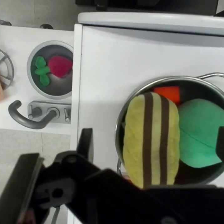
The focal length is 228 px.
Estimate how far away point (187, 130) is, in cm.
20.2
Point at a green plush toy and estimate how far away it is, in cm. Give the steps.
Pixel: (203, 133)
Edge pixels: (207, 100), (209, 165)
Span in the image = √((209 − 207)² + (165 − 100)²) = 65 px
True span ≈ 6.1 cm
Distance from the camera = focal length × true span ÷ span in the image = 228 × 6.1 ÷ 65 = 21.4 cm
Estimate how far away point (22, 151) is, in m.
1.237
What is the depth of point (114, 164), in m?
0.294
